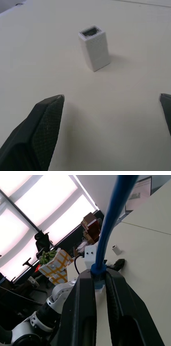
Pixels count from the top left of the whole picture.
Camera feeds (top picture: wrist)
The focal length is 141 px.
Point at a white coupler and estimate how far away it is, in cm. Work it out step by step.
Location: (94, 48)
Edge pixels: (90, 27), (100, 68)
Apparent size = sqrt((100 - 90)^2 + (68 - 27)^2) = 42 px
Actual size: about 3.7 cm
Distance = focal length * actual size / apparent size = 141 * 3.7 / 42 = 12.4 cm
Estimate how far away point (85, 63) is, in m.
0.142
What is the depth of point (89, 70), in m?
0.137
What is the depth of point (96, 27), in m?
0.116
